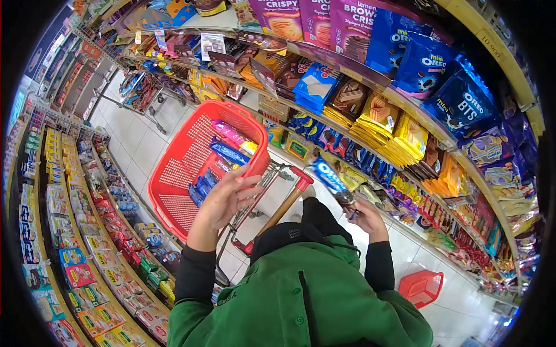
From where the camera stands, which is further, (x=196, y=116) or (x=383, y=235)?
(x=196, y=116)

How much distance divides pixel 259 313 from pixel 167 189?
1.709 ft

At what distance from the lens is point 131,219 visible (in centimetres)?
106.3

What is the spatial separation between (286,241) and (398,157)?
0.373 m

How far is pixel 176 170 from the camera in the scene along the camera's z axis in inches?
21.70

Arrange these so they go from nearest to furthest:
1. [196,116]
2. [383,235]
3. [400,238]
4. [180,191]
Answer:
[383,235]
[196,116]
[180,191]
[400,238]

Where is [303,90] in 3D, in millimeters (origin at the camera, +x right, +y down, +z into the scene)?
(68, -229, 434)

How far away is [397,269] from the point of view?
0.980m

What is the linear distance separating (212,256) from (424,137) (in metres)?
0.534

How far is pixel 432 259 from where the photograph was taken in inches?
34.22

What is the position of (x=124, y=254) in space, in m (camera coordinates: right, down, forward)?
(-0.902, 0.464, 0.674)

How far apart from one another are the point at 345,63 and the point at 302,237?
0.379 metres

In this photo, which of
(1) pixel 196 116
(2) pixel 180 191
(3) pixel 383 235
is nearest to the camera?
(3) pixel 383 235

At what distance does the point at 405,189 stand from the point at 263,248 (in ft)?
2.163

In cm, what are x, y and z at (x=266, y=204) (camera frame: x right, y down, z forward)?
(-7.2, 18.3, 113.0)

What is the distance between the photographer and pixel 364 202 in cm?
41.8

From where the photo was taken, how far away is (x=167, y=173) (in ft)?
1.707

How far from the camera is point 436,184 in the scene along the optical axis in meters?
0.356

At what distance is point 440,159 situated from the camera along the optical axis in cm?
33.9

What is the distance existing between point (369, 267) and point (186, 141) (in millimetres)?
658

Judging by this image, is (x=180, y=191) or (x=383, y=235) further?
(x=180, y=191)

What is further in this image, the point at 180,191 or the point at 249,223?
the point at 249,223

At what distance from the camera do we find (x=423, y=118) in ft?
0.862
